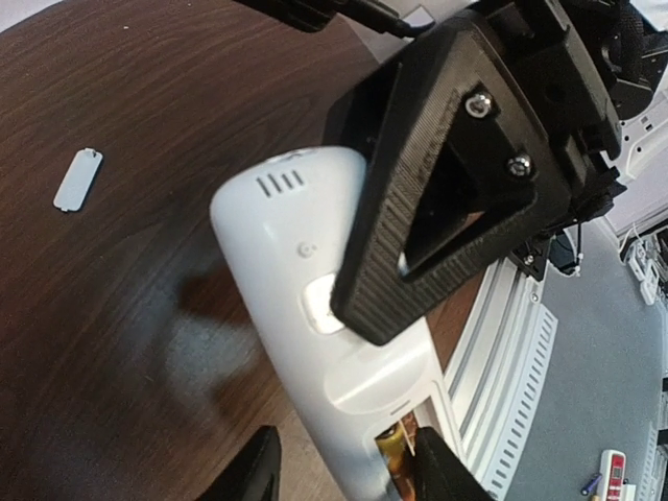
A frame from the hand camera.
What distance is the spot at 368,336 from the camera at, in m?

Around 0.076 meters

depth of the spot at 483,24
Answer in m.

Around 0.073 meters

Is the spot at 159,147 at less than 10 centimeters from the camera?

No

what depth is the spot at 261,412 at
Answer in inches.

Around 9.1 inches

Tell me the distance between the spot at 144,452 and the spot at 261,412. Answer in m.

Around 0.090 meters

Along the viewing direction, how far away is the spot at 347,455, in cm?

Around 8.4 centimeters

